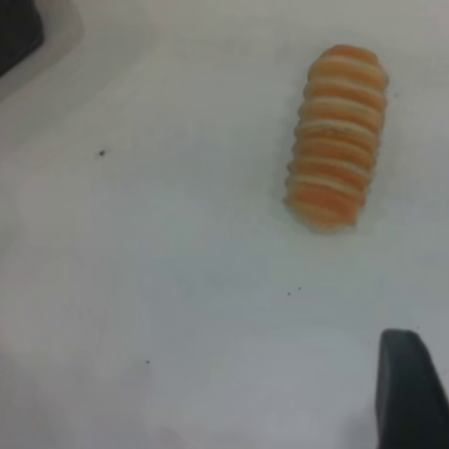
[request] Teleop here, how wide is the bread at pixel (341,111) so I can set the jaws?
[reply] 2.5 in
